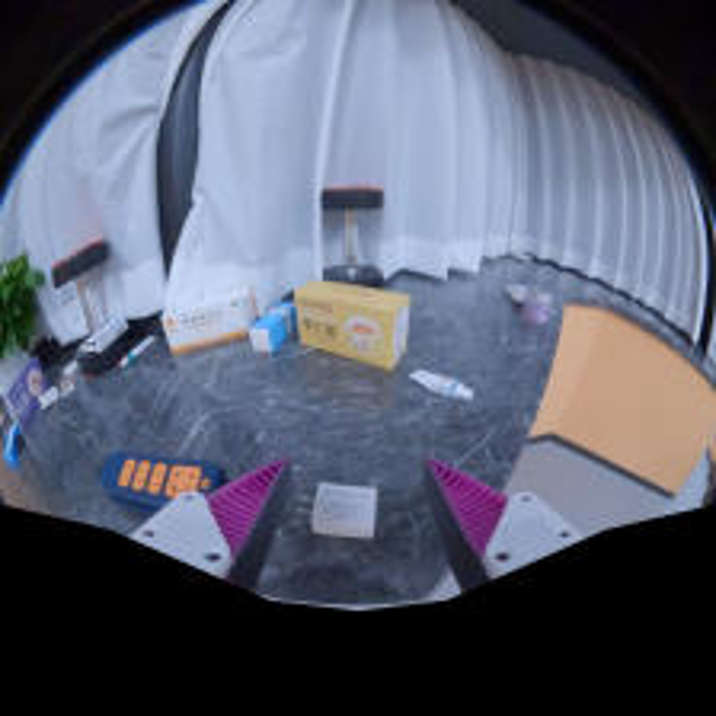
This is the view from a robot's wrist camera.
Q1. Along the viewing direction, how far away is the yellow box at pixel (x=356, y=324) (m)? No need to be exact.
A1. Depth: 0.41 m.

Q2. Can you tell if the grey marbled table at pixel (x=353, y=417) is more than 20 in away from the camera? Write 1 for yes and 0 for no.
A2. 0

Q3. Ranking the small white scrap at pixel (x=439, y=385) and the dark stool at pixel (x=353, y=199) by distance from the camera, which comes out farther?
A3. The dark stool sits farther back.

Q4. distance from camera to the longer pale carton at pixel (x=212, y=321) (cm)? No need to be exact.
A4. Depth: 48 cm.

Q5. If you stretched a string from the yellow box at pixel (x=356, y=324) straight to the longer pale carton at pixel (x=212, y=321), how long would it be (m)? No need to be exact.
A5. The distance is about 0.28 m.

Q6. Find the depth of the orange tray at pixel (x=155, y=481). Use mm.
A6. About 198 mm.

